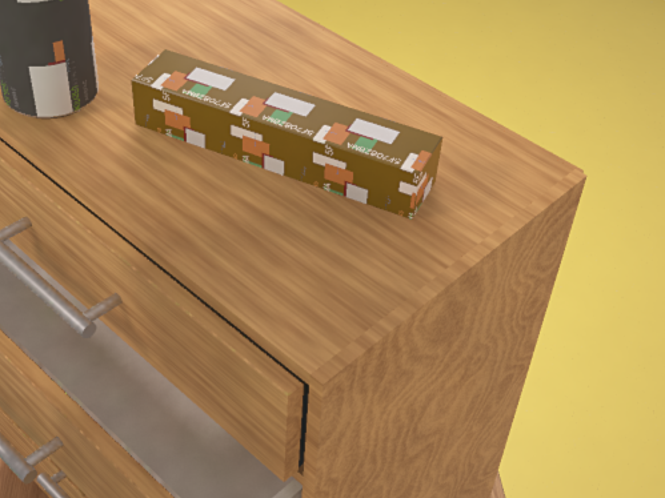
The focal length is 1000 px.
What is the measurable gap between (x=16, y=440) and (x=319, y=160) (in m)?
0.54

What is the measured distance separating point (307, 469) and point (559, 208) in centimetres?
23.7

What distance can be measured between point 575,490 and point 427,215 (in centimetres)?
168.3

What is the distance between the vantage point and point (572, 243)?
272.4 cm

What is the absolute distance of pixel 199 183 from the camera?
2.104 feet

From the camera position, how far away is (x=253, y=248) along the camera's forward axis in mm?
601

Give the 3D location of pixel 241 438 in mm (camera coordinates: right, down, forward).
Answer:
(-55, 115, 608)

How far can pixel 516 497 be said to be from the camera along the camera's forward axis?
7.018ft

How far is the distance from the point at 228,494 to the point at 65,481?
0.30 metres

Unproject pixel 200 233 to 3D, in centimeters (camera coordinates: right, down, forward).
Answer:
(-8.0, -0.9, 60.8)

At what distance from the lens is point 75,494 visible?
36.95 inches

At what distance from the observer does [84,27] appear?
65.3cm

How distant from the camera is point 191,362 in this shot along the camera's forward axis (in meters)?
0.61

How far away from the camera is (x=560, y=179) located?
665 mm

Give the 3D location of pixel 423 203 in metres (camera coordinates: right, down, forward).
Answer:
(0.058, -0.029, 0.640)

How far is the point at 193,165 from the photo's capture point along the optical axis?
0.65m
